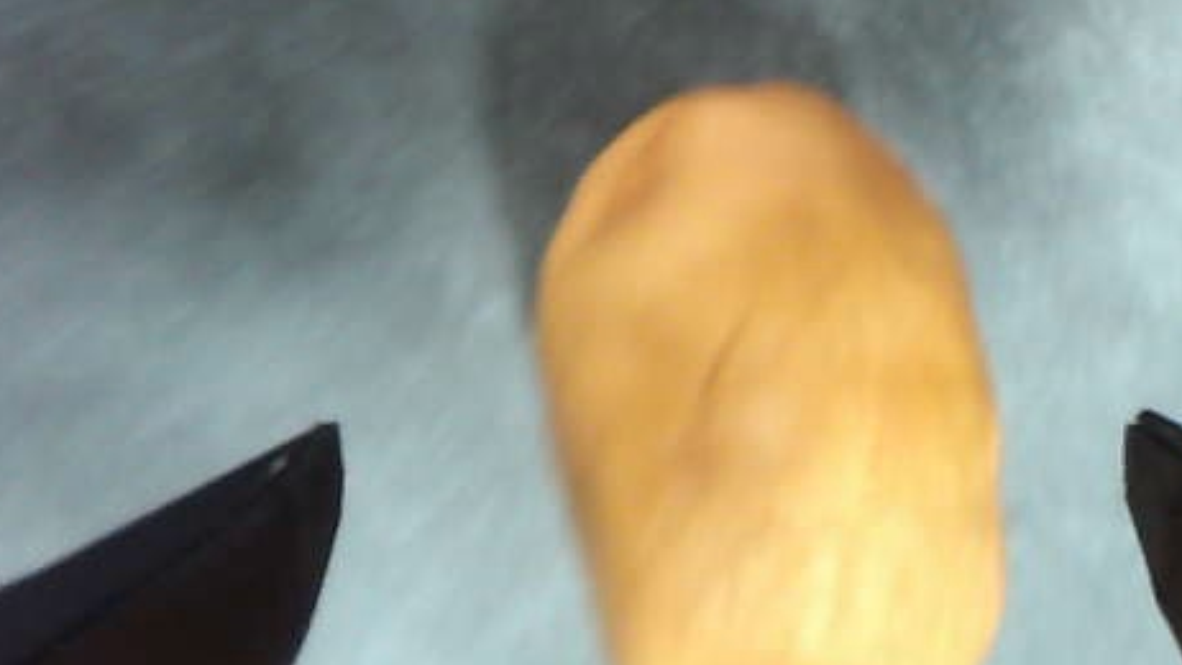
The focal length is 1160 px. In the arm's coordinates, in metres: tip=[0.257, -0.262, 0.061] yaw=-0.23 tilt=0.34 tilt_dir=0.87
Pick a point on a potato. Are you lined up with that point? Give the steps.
Potato: pixel (771, 377)
Spot straight below the gripper: (737, 456)
Gap right in the image: about 0.003 m
Gap up in the image: about 0.011 m
Image right, in the arm's axes = (cos(yaw), sin(yaw)) = (cos(-0.23), sin(-0.23)) = (0.974, -0.228)
Image up, in the arm's axes = (-sin(yaw), cos(yaw)) = (0.228, 0.974)
Move = gap right * image right + gap up * image up = 0.003 * (0.974, -0.228) + 0.011 * (0.228, 0.974) = (0.005, 0.010) m
Target = tip + move = (0.257, -0.262) + (0.005, 0.010) = (0.262, -0.252) m
Length of the move = sqrt(0.005^2 + 0.010^2) = 0.011 m
Lined up (within 0.02 m)? 0.011 < 0.02, so yes
